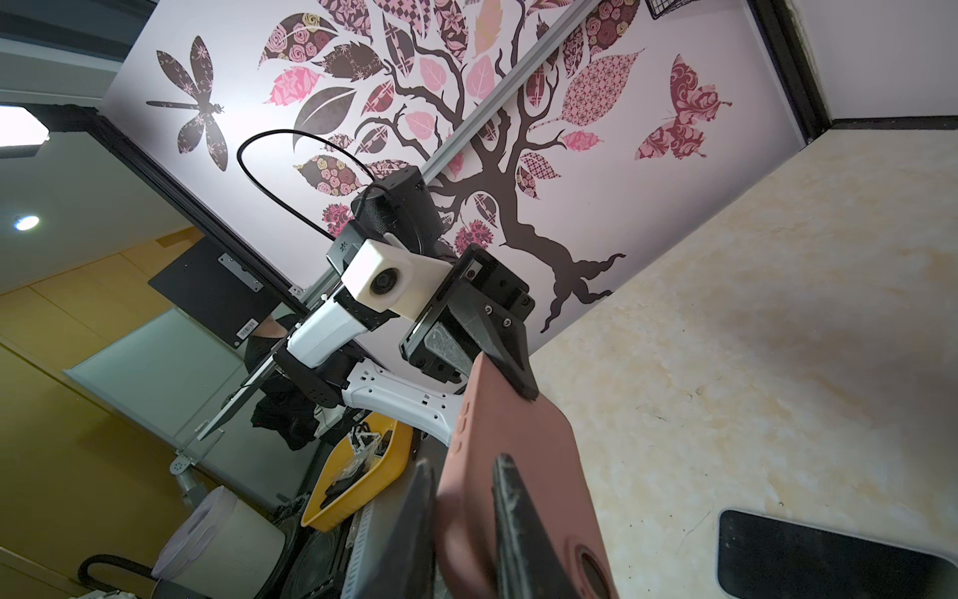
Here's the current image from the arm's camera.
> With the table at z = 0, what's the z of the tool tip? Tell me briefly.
I'd estimate 37.7 cm.
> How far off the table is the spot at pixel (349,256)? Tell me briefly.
Its height is 43.4 cm.
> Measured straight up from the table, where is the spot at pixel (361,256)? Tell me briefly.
It's 43.0 cm up.
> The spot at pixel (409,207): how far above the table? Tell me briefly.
It's 42.4 cm up.
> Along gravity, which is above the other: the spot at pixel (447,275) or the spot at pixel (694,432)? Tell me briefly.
The spot at pixel (447,275) is higher.
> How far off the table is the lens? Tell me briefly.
The camera is at 44.1 cm.
